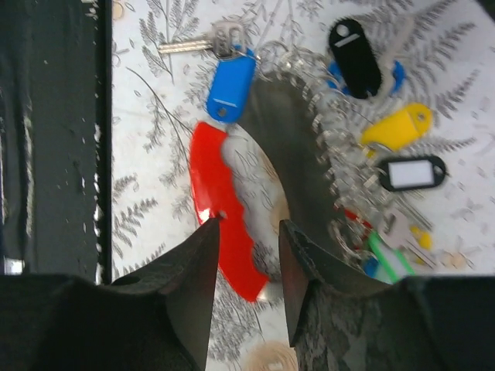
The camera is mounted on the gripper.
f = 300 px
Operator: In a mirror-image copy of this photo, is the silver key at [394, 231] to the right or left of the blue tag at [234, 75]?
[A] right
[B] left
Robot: [B]
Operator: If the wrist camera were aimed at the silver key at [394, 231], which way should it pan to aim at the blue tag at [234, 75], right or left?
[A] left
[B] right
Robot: [A]
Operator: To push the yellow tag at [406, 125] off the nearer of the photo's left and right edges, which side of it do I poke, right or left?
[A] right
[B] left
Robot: [B]
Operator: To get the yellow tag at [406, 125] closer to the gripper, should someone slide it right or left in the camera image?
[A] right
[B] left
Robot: [B]
